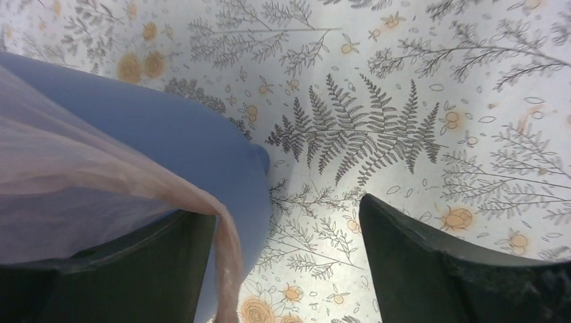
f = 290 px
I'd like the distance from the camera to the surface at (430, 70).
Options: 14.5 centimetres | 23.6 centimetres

23.6 centimetres

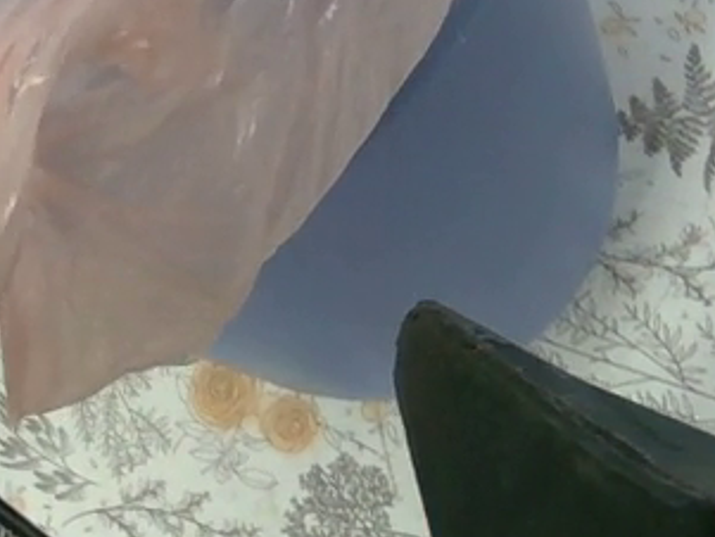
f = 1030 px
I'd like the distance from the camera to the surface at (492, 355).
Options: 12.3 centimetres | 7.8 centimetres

12.3 centimetres

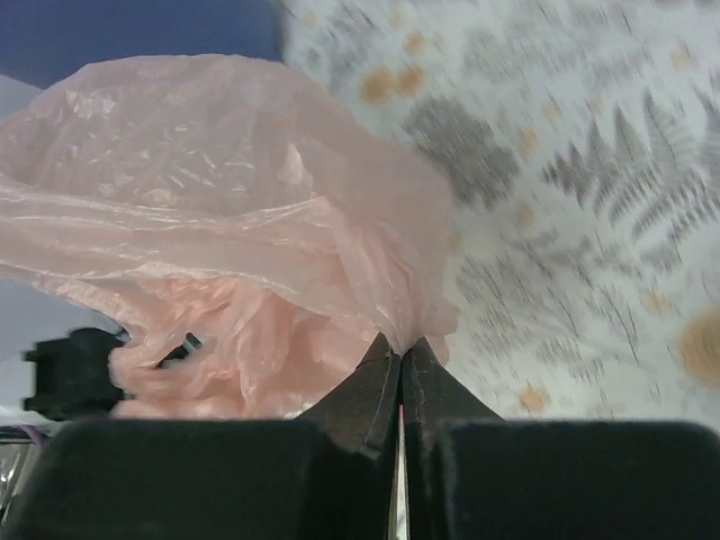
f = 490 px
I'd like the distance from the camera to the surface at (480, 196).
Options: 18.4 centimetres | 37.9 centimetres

37.9 centimetres

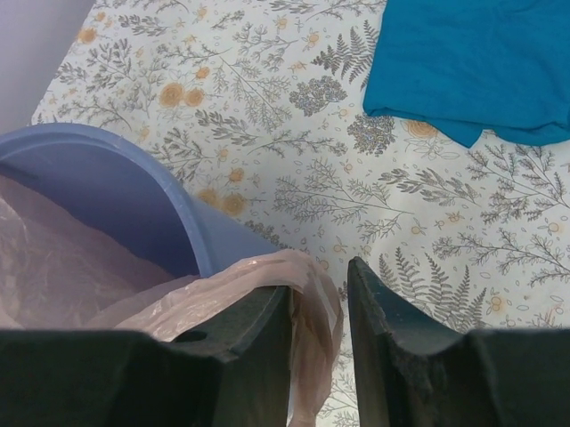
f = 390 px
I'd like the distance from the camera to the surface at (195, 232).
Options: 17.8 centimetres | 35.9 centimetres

17.8 centimetres

